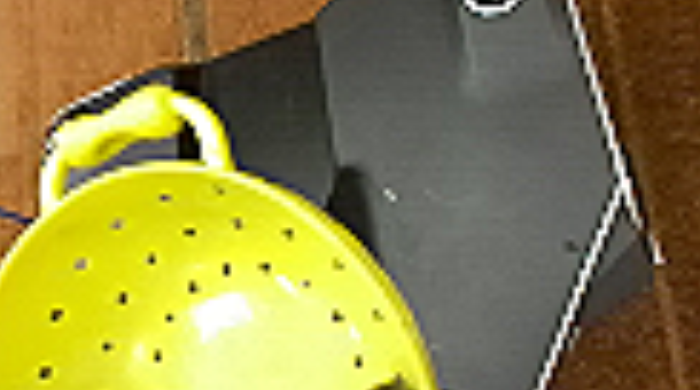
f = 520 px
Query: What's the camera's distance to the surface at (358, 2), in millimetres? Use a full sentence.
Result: Measured from the camera, the surface at (358, 2) is 496 millimetres away.
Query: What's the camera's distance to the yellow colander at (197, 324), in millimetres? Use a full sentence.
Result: Measured from the camera, the yellow colander at (197, 324) is 154 millimetres away.
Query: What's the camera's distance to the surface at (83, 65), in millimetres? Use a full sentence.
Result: Measured from the camera, the surface at (83, 65) is 1002 millimetres away.
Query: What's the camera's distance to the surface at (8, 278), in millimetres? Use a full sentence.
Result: Measured from the camera, the surface at (8, 278) is 134 millimetres away.
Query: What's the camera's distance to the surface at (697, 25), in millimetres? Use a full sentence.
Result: Measured from the camera, the surface at (697, 25) is 624 millimetres away.
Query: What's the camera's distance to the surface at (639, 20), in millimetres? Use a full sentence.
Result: Measured from the camera, the surface at (639, 20) is 644 millimetres away.
